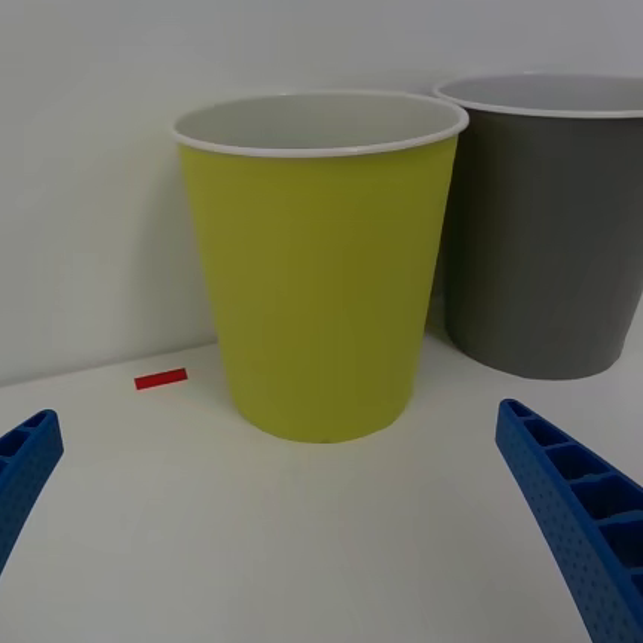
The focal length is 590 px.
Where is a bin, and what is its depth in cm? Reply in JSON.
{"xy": [319, 267], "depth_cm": 36.5}
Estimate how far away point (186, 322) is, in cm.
55.8
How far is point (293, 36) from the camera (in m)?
0.489
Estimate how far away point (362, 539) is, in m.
0.359
